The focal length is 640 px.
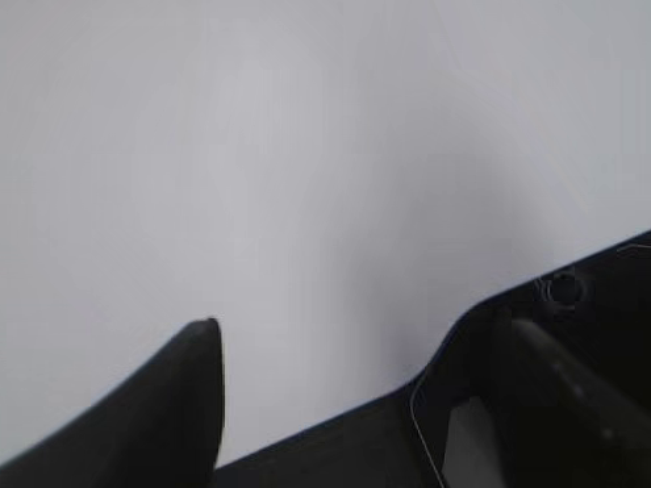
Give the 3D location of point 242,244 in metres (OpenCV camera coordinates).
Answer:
(-0.042, 0.000, 0.331)

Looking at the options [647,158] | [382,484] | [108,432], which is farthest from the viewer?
[382,484]

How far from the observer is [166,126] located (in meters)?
0.339

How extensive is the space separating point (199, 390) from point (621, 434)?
62 mm

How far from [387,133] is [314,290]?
0.086 metres

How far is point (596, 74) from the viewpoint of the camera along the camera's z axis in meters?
0.303

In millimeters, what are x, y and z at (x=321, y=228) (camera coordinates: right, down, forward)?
(-2, -8, 324)

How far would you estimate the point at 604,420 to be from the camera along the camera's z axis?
84mm

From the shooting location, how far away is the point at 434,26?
315 mm

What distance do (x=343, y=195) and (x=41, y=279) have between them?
16.6 cm

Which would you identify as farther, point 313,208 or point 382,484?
point 382,484

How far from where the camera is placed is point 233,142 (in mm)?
333

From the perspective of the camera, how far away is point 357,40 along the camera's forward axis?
322 millimetres

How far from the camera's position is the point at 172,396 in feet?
0.311

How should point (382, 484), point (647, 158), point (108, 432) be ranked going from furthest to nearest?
point (382, 484) → point (647, 158) → point (108, 432)

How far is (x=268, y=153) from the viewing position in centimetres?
32.9

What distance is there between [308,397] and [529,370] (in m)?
0.234

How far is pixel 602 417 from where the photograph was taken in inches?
3.34

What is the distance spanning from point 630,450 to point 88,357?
1.020 feet

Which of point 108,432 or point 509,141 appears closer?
point 108,432

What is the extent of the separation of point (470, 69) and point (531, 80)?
30 mm

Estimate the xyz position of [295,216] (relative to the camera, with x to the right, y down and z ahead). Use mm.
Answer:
(-15, -14, 326)

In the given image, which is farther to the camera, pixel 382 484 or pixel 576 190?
pixel 382 484
